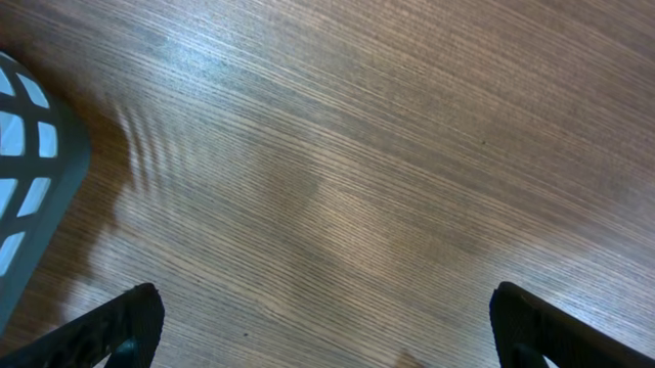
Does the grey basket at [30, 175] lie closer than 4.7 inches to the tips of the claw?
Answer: nope
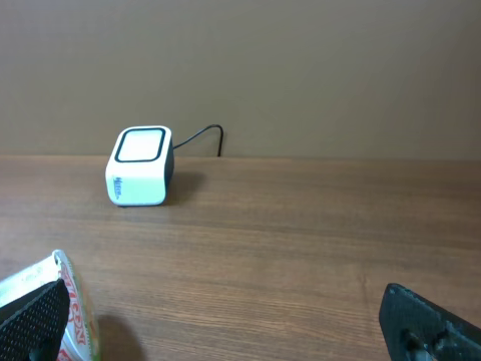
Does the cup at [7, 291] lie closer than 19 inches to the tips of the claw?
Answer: yep
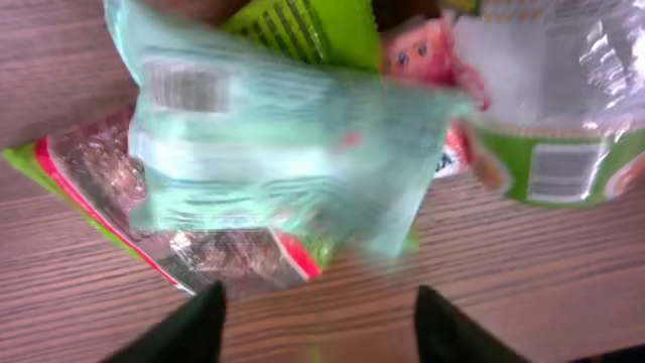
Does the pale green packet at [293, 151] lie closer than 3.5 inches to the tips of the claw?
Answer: yep
